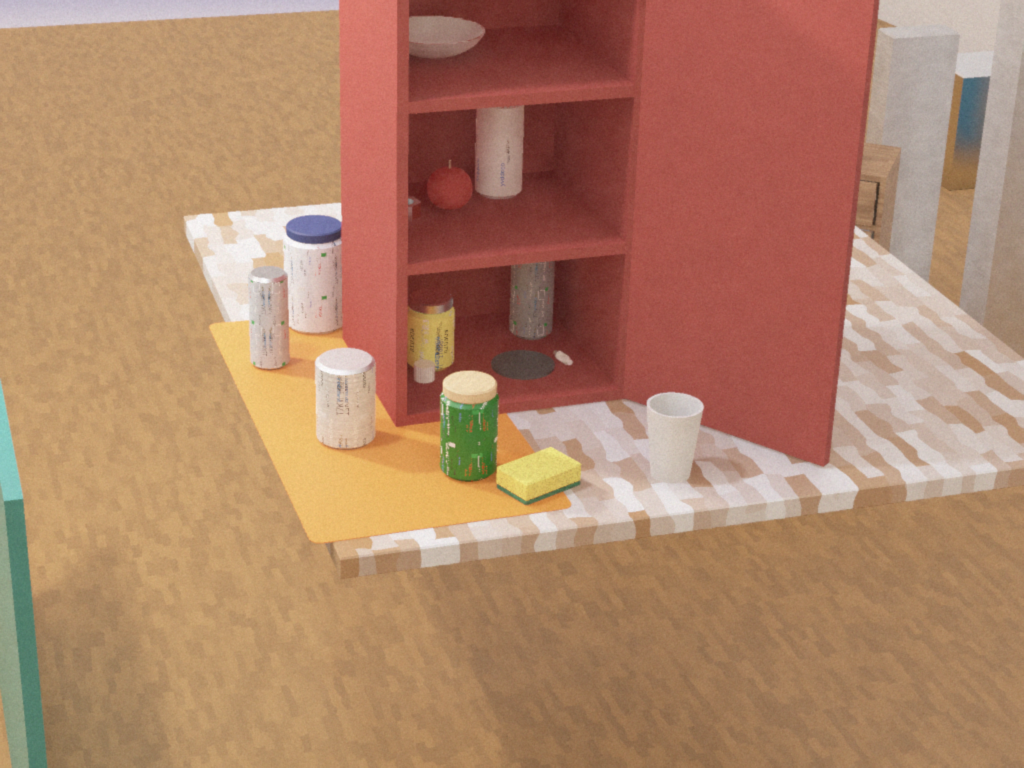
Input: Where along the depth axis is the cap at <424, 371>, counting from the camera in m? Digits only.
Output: 2.63
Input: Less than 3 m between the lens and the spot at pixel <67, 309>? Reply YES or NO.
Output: NO.
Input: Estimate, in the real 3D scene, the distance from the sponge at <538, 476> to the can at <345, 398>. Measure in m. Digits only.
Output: 0.27
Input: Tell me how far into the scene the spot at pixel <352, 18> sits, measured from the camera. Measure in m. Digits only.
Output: 2.53
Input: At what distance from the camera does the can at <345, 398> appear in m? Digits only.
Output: 2.46
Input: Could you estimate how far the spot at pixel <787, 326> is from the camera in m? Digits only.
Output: 2.44
